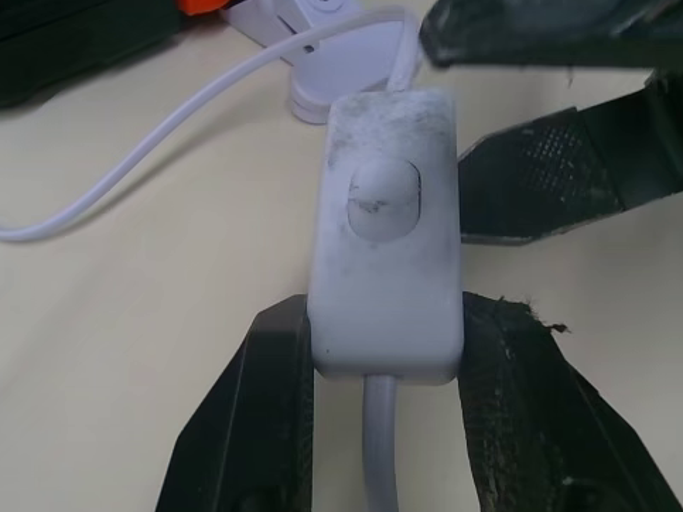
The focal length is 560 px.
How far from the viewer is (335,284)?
0.086m

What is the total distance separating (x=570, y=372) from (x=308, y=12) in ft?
0.689

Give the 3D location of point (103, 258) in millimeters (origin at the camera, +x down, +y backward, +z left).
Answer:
(1, -207, 89)

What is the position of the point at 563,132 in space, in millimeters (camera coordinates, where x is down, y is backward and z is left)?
(-29, -130, -52)

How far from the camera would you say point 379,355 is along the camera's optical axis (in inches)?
3.24

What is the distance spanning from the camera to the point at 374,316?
8.4 cm

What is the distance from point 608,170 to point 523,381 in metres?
0.079

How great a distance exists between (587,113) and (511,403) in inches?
3.50

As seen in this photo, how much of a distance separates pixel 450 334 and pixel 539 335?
13mm

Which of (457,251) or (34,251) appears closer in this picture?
(457,251)

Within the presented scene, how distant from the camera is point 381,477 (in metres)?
0.086

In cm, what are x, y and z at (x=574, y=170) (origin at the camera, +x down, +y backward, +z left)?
(-1.9, -12.7, -5.3)

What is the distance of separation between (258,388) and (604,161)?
9.9 cm

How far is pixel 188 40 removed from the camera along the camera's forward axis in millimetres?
283

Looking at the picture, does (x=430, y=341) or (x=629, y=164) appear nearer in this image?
(x=430, y=341)

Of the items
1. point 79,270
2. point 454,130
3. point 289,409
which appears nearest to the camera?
point 289,409

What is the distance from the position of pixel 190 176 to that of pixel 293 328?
17.0 centimetres

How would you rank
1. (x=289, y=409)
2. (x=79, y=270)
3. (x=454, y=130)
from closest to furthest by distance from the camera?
1. (x=289, y=409)
2. (x=454, y=130)
3. (x=79, y=270)

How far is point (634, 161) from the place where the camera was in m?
0.127

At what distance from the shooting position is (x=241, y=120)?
0.253 meters

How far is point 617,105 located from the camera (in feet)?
0.429

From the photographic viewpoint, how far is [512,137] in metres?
0.131
